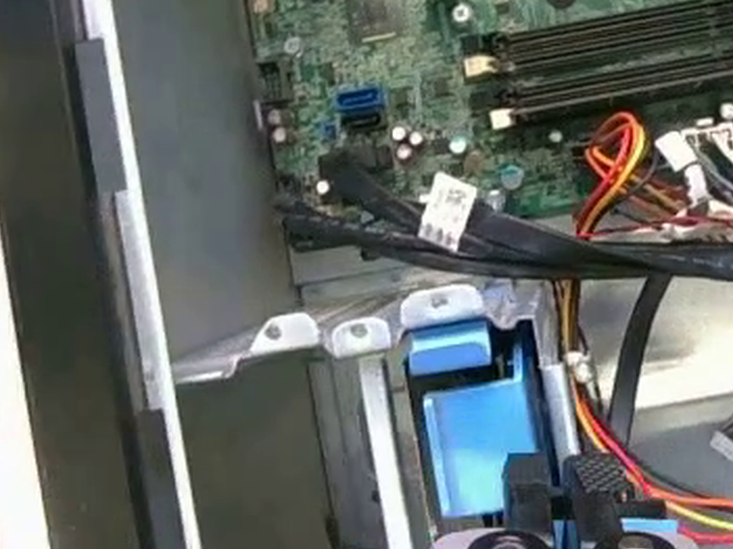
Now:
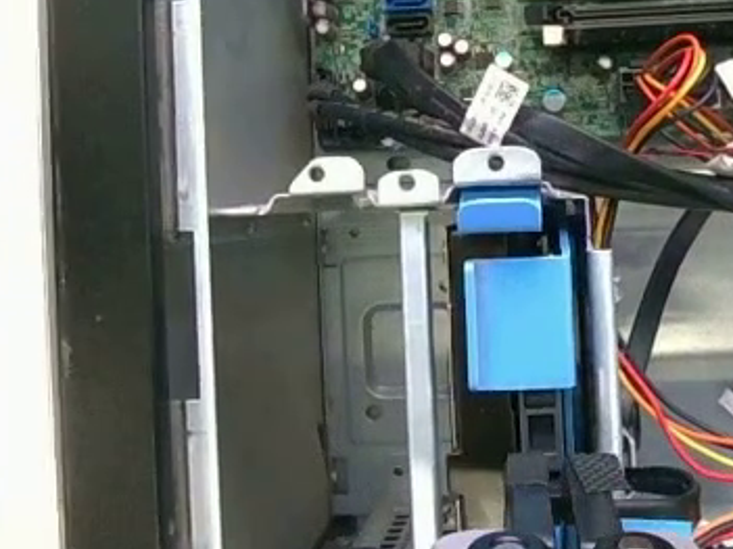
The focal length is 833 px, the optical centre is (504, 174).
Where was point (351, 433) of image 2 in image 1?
[359, 519]
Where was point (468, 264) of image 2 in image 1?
[427, 398]
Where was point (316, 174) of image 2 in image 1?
[273, 333]
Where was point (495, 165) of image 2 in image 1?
[439, 304]
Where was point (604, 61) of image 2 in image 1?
[555, 135]
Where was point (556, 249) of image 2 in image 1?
[510, 370]
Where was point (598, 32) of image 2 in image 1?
[543, 111]
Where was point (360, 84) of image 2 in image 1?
[323, 186]
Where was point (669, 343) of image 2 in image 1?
[653, 393]
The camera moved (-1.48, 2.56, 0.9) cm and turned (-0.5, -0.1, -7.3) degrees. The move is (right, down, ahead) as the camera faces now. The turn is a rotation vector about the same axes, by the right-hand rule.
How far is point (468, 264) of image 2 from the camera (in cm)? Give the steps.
Match in image 1: (427, 398)
Lens distortion: small
Without the rotation = (427, 398) rotated by (0.5, 0.1, 7.3) degrees = (401, 379)
Parallax in y = 379 - 264 = 115 px
Pixels from centre = 379 - 174 = 205 px
Depth = (focal length * move down - pixels from centre * move ahead) / parallax = (833 * 2.56 - 205 * 0.9) / 115 = (2132.48 - 184.5) / 115 = 1947.98 / 115 = 16.9 cm
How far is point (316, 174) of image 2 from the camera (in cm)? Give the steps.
Match in image 1: (273, 333)
Lens distortion: small
Without the rotation = (273, 333) rotated by (0.5, 0.1, 7.3) degrees = (257, 295)
Parallax in y = 295 - 174 = 121 px
Pixels from centre = 295 - 174 = 121 px
Depth = (focal length * move down - pixels from centre * move ahead) / parallax = (833 * 2.56 - 121 * 0.9) / 121 = (2132.48 - 108.9) / 121 = 2023.58 / 121 = 16.7 cm
